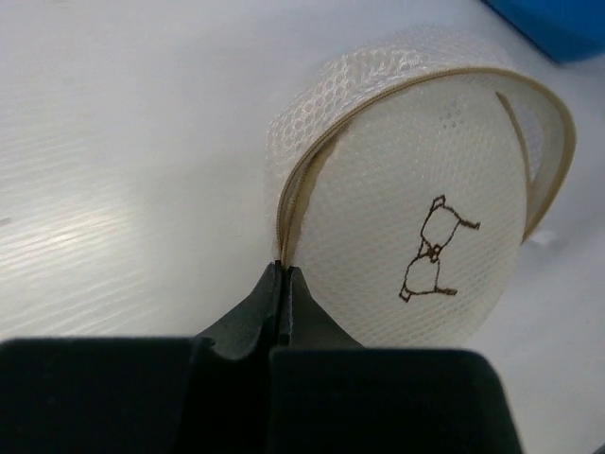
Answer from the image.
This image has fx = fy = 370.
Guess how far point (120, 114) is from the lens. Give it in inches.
7.5 inches

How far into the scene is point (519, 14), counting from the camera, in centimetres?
25.3 centimetres

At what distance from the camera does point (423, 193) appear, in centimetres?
17.2 centimetres

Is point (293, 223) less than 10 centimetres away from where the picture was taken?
No

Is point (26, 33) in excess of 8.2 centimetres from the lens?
Yes

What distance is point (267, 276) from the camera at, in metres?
0.131 metres

